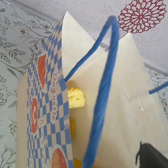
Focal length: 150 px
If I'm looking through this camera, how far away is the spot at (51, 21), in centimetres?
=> 53.0
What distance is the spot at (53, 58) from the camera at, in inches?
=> 7.6
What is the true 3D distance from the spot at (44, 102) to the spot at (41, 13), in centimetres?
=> 44.6
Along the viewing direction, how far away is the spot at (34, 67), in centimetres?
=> 26.9
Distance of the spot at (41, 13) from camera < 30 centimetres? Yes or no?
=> no
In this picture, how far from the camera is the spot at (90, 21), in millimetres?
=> 582
